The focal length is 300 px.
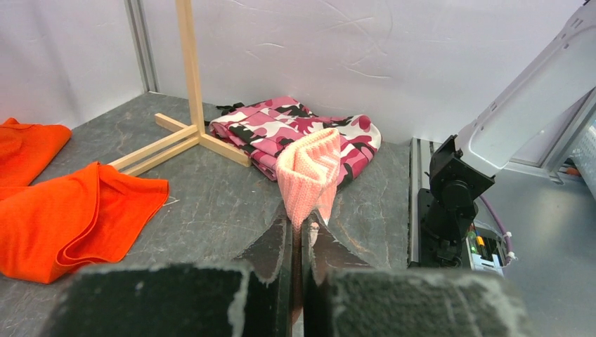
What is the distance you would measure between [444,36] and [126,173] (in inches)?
25.52

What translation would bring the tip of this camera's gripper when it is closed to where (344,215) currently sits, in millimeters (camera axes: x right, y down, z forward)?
(71, 58, 352)

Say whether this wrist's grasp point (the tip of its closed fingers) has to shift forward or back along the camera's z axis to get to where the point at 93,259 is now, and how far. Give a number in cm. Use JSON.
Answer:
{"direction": "forward", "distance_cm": 21.5}

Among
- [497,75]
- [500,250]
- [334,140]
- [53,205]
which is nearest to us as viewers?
[334,140]

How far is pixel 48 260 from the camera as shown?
359 millimetres

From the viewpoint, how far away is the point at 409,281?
3.3cm

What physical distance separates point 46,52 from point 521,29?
35.83 inches

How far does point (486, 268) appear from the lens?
0.436 metres

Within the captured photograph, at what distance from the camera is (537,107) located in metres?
0.322

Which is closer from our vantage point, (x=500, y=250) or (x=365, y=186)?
(x=500, y=250)

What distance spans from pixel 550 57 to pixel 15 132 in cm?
80.9

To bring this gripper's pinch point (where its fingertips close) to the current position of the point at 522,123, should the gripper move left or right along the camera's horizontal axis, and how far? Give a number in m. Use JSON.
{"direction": "right", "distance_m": 0.248}

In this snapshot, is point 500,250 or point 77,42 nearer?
point 500,250

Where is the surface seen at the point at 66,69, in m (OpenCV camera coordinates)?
(-0.496, -0.210, 0.630)

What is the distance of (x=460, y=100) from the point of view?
661 millimetres

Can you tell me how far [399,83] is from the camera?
26.59 inches

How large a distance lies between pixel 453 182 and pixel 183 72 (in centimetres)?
72.7

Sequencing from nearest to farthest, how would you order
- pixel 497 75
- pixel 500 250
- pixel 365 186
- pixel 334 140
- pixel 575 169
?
pixel 334 140 → pixel 500 250 → pixel 365 186 → pixel 497 75 → pixel 575 169

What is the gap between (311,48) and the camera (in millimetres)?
687

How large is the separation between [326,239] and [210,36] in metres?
0.766

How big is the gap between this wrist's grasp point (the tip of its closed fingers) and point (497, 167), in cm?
32.7

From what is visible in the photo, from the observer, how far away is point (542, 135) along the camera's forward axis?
0.649 m

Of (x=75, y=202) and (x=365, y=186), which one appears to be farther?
(x=365, y=186)

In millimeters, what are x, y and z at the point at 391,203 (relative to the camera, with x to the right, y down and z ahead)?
(156, 61, 536)

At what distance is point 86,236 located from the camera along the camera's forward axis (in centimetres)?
38.7

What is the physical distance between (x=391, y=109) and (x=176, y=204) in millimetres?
509

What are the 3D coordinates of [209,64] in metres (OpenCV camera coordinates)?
(-0.241, -0.272, 0.779)
